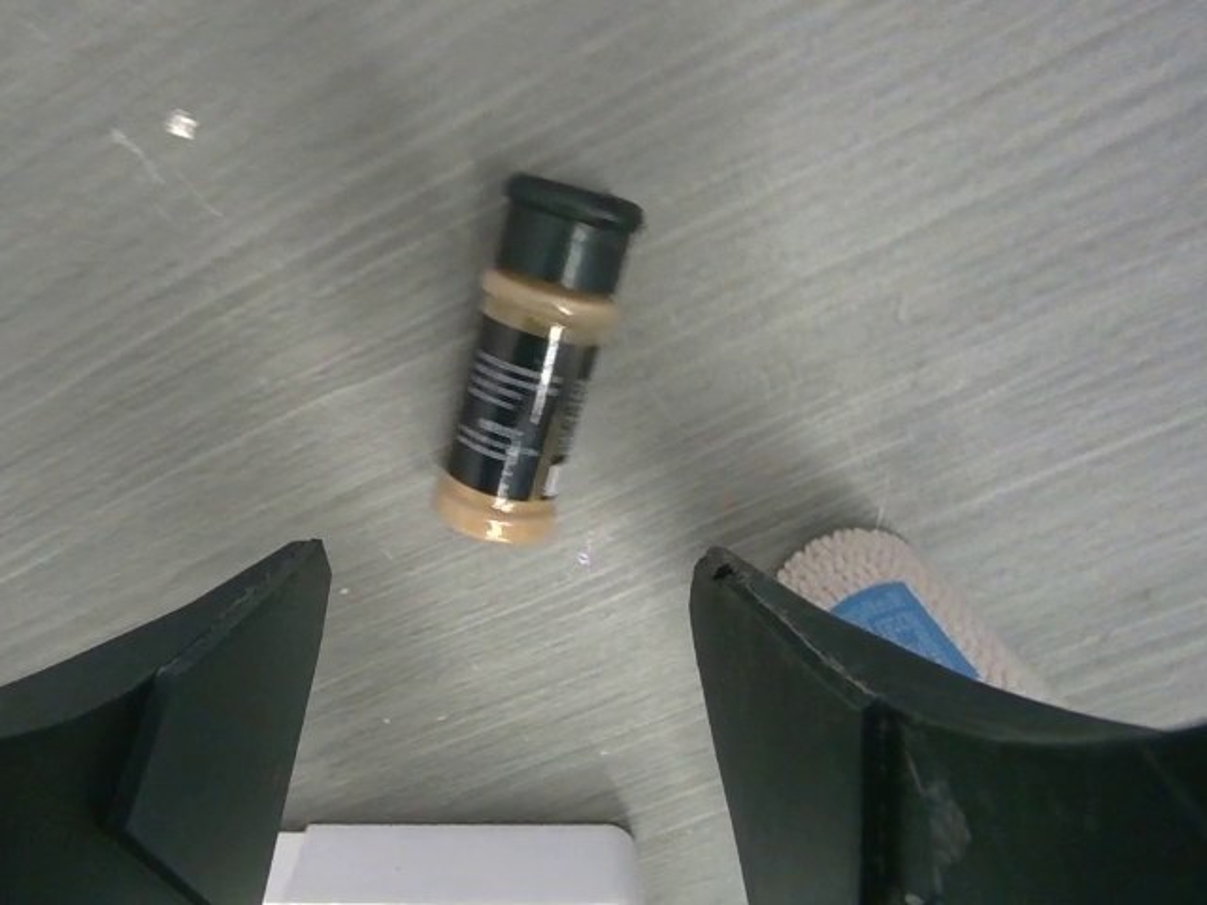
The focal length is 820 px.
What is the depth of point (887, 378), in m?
0.265
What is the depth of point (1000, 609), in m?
0.292
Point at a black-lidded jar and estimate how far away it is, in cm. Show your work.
Location: (553, 278)
Opposite edges: (490, 539), (578, 188)
Size in pixels = √((578 - 490)² + (539 - 188)²) = 362 px
True size ≈ 10.3 cm
Distance from the camera = focal length × true size / size in pixels = 820 × 10.3 / 362 = 23.3 cm
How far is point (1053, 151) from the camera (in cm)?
24.1
